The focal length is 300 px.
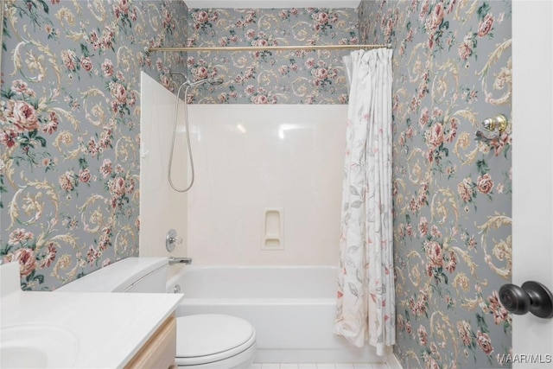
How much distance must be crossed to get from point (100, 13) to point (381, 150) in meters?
1.54

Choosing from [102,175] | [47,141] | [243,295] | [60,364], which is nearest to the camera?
[60,364]

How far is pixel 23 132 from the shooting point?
3.03ft

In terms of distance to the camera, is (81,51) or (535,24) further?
(81,51)

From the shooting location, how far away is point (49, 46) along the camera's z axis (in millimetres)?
1028

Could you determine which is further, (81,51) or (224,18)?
(224,18)

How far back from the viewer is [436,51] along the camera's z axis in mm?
1242

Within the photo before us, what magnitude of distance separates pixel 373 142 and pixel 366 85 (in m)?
0.33

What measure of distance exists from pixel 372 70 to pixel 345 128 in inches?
29.2

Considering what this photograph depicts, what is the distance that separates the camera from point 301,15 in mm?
2574

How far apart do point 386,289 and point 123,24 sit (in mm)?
1990

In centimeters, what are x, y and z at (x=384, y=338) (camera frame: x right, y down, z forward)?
(61, 87, 169)

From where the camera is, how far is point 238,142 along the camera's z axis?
2477 millimetres

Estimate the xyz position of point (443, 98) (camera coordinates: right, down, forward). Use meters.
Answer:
(0.67, -0.34, 1.19)

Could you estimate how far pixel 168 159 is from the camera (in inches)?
83.0

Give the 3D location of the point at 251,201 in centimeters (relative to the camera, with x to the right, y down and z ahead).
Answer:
(-21, 14, 247)

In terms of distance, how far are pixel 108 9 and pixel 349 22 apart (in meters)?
1.93

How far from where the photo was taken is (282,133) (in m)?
2.47

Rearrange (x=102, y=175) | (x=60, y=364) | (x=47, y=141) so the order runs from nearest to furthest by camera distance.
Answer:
1. (x=60, y=364)
2. (x=47, y=141)
3. (x=102, y=175)

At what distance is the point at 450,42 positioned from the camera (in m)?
1.14

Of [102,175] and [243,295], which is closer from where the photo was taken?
[102,175]

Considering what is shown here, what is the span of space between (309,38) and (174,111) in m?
1.31

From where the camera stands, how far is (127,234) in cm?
157
